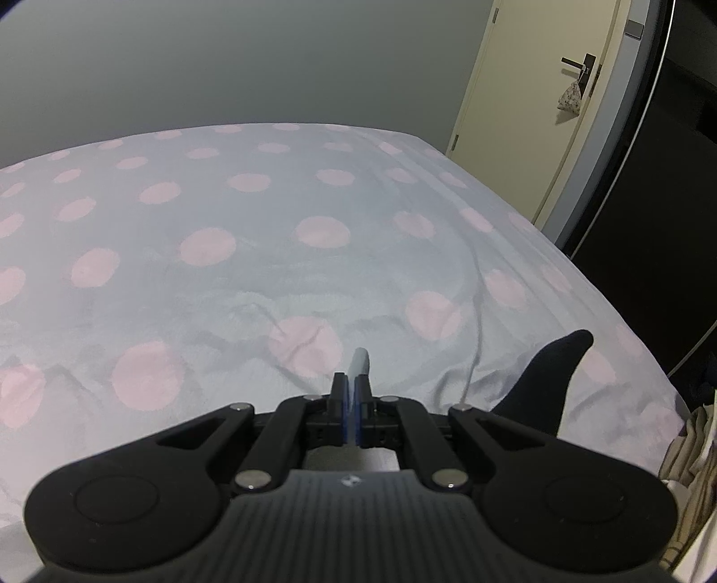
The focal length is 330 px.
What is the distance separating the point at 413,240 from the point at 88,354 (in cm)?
42.6

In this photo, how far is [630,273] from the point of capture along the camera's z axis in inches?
40.81

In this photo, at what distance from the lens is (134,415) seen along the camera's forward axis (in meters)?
0.211

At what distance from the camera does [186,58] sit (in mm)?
916

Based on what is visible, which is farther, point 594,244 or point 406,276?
point 594,244

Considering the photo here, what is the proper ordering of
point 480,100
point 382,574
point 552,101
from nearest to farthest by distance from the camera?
1. point 382,574
2. point 552,101
3. point 480,100

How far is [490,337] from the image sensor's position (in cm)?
35.9

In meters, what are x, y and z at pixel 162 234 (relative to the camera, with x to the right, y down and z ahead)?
(-0.255, -0.086, 0.369)

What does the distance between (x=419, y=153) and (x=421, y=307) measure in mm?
555

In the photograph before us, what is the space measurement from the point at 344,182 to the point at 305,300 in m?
0.300

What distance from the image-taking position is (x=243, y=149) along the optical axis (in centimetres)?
59.9

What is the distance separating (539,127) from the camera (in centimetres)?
117.3

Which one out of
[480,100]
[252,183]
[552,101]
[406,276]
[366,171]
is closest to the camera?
[406,276]

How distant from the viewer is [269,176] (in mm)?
528

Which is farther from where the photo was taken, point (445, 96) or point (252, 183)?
point (445, 96)

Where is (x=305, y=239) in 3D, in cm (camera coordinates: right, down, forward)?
(-6.9, -7.9, 41.7)

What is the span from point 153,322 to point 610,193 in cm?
153.4

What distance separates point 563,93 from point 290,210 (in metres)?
1.341

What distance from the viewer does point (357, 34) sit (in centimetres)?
107.8

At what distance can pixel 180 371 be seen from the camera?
0.251 meters

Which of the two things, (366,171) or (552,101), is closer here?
(366,171)

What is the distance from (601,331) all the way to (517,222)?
11.27 inches

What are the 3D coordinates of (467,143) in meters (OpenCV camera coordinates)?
(0.565, -0.832, 1.557)
